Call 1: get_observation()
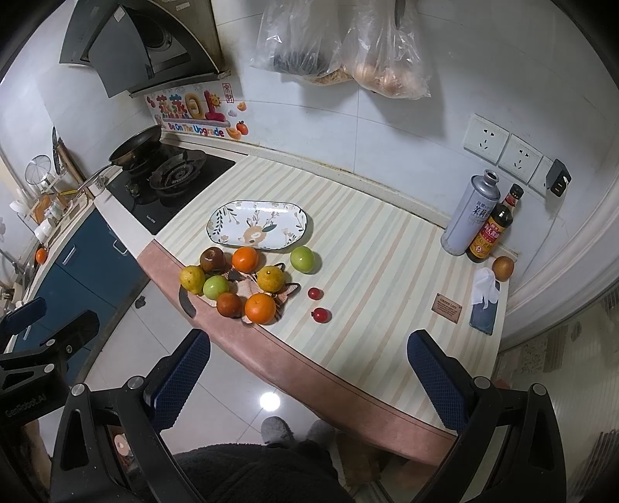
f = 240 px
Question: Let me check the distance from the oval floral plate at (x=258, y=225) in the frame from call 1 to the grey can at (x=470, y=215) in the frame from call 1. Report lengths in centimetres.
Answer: Approximately 52.8 centimeters.

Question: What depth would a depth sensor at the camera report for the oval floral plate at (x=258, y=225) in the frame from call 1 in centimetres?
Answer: Approximately 62.5 centimeters.

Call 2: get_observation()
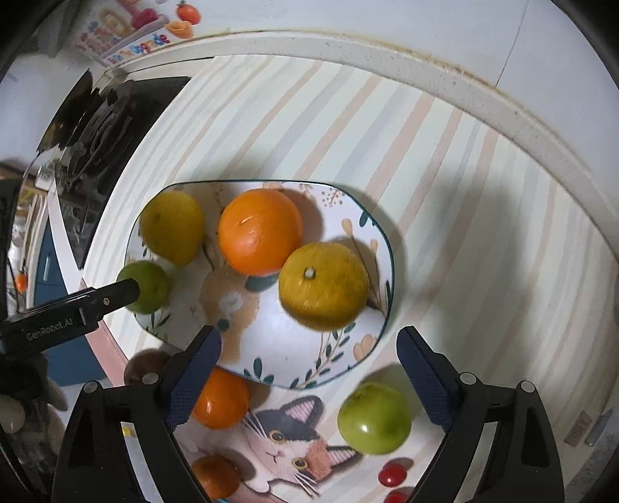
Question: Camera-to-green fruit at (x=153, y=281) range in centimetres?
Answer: Approximately 18.5 centimeters.

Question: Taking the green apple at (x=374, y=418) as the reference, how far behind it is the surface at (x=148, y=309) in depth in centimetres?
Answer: Approximately 5.7 centimeters.

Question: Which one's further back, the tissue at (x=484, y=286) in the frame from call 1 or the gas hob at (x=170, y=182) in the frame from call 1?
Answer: The gas hob.

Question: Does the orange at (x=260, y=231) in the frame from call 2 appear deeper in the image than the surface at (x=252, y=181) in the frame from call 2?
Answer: No.

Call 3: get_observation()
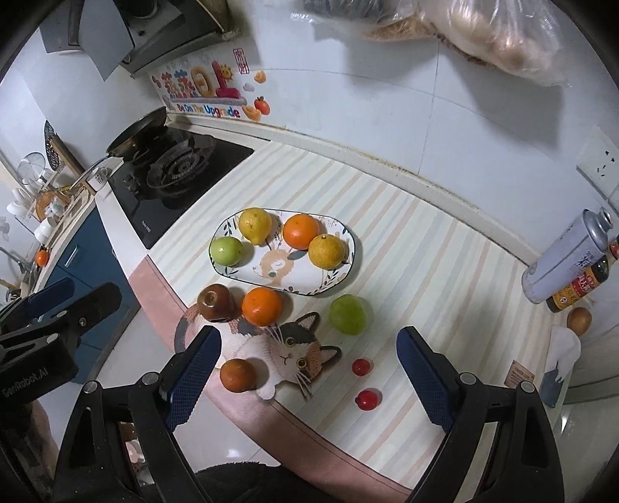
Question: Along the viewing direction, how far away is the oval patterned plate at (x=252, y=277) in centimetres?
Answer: Approximately 41.3 centimeters.

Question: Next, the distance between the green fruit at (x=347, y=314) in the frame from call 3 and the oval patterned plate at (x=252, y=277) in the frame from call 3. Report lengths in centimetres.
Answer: Approximately 18.3 centimeters.

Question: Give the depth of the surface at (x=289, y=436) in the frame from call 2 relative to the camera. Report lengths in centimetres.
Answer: Approximately 18.1 centimeters.

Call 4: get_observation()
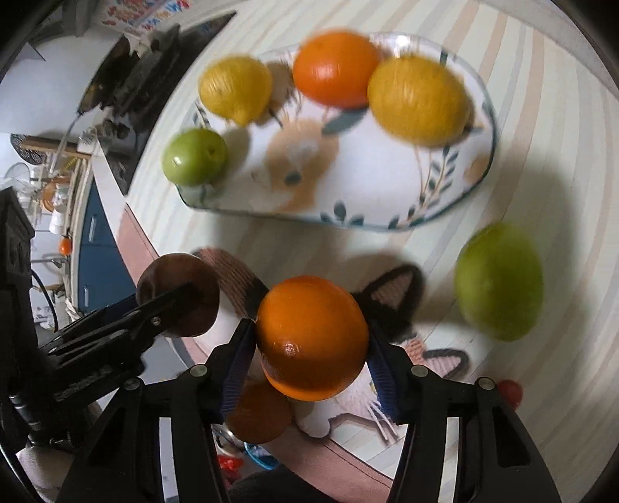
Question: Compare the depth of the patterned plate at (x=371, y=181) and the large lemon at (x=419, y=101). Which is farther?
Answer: The patterned plate.

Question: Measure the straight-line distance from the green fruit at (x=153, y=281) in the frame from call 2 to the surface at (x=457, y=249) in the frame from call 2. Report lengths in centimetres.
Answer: Approximately 26.8 centimeters.

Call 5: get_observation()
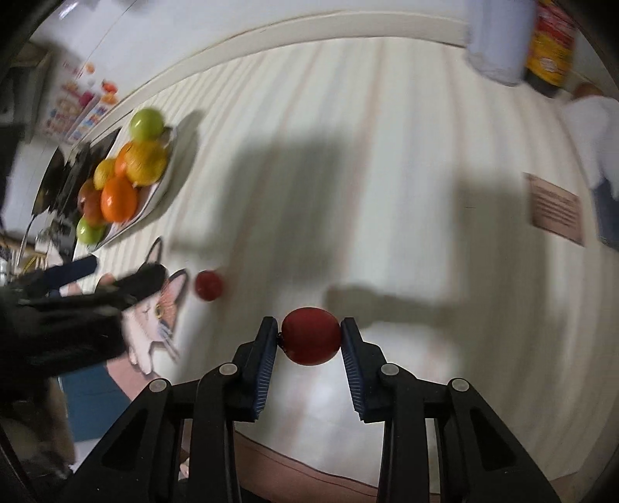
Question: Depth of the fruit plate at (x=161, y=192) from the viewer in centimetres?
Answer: Approximately 21.9 centimeters.

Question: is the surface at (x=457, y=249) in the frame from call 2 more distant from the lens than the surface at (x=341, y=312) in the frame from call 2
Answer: Yes.

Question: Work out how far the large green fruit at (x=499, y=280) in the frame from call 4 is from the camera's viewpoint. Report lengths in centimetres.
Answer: Approximately 7.8 centimeters.

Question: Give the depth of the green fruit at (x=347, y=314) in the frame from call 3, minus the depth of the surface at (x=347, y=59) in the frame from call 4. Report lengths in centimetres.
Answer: 22.7 centimeters.

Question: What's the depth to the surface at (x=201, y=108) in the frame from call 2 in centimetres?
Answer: Approximately 26.1 centimeters.

